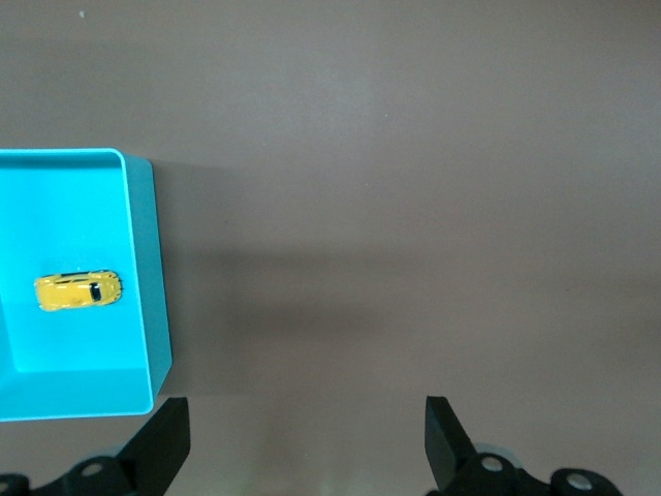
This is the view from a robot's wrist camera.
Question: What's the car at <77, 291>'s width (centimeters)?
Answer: My estimate is 4.5cm.

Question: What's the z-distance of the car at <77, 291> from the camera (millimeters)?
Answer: About 514mm from the camera.

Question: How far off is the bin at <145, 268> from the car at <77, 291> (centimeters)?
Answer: That's roughly 11.5cm.

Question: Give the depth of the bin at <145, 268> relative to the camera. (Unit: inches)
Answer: Roughly 18.9in.

